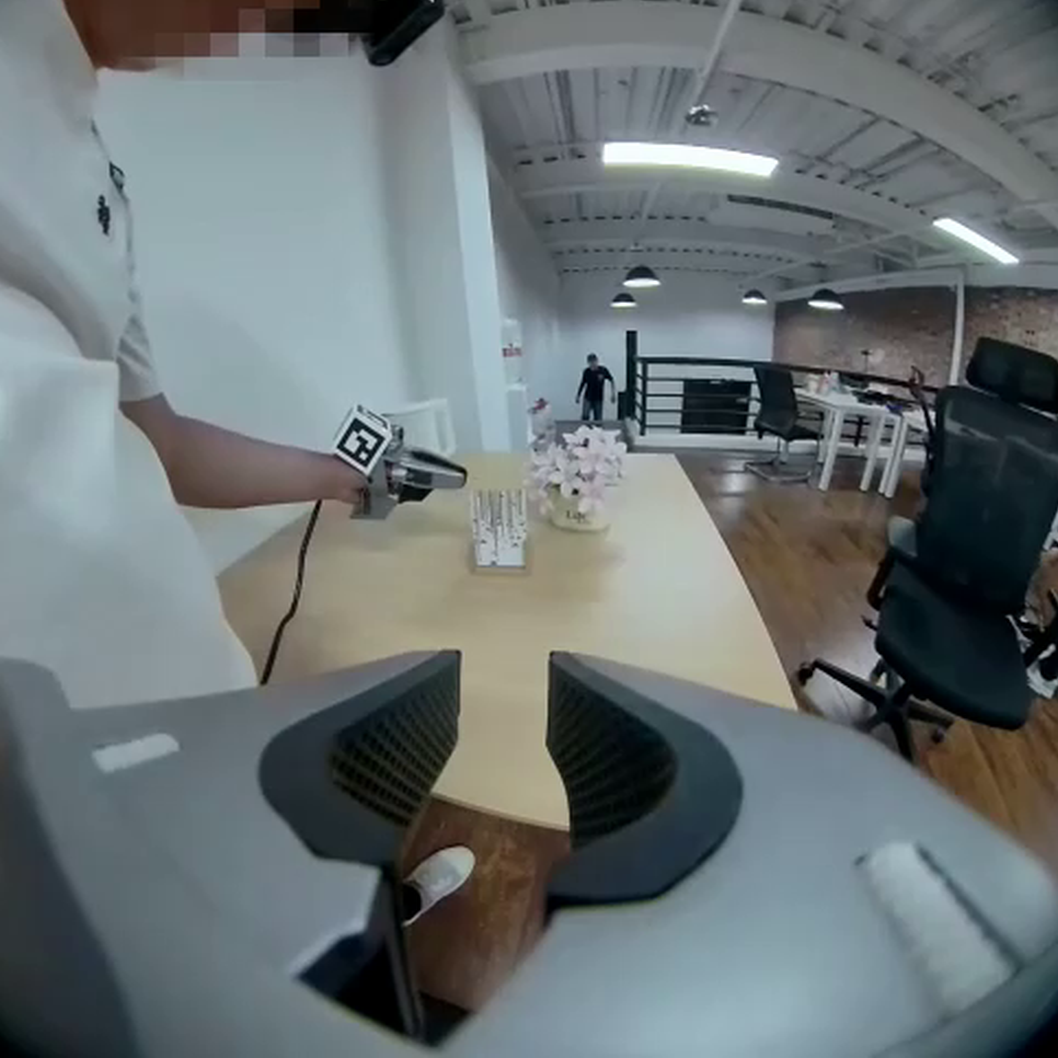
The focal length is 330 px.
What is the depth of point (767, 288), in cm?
391.3
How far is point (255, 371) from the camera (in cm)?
65.4
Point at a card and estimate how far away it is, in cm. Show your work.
Pixel: (500, 524)
Opposite edges: (498, 489), (498, 570)
Size in the image = 570 - 489 = 81 px
Physical size ≈ 13.5 cm
Distance = focal length × physical size / size in the image = 330 × 13.5 / 81 = 55.0 cm
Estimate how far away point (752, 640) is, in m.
0.363
